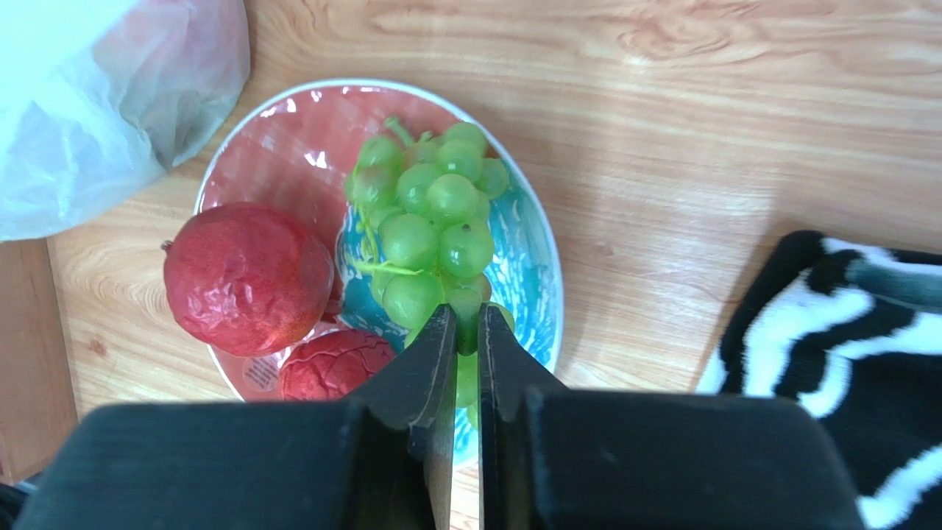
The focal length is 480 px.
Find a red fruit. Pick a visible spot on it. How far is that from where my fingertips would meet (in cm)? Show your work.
Where the fingertips would meet: at (462, 318), depth ≈ 14.9 cm
Red fruit: at (250, 263), depth ≈ 21.4 cm
Ahead = object depth - fingertip depth = 21.4 - 14.9 = 6.5 cm
Right of the fingertips ≈ -9.6 cm
Down from the fingertips ≈ -1.7 cm
Straight-line distance = √(ahead² + right² + down²) = √(6.5² + (-9.6)² + (-1.7)²) = 11.7 cm
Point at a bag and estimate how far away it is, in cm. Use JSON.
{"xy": [126, 68], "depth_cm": 19.7}
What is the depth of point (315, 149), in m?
0.251
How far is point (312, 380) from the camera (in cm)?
22.4
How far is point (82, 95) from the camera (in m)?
0.186
